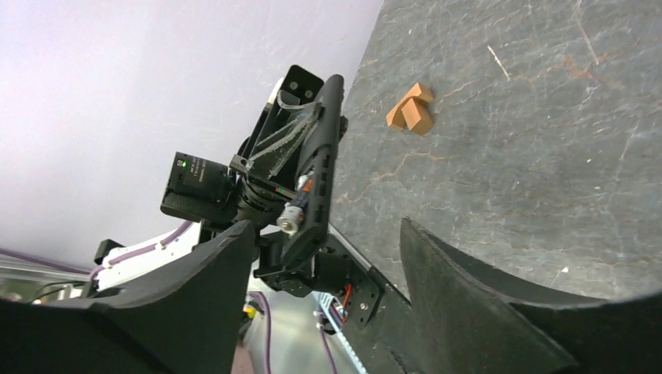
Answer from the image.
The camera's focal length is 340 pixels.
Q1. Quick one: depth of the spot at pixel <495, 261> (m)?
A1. 0.344 metres

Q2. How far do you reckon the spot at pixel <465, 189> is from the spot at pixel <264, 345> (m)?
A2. 0.596 metres

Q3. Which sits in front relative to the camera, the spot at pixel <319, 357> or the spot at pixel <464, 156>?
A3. The spot at pixel <464, 156>

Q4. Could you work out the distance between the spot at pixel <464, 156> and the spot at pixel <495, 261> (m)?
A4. 0.133 metres

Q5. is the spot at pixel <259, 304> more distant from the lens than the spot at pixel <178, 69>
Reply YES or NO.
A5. YES

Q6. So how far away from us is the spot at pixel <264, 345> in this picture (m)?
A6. 0.767 metres

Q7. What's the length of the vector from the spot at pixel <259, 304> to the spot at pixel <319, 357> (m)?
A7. 0.307 metres

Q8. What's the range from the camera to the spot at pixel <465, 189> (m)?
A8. 0.402 metres

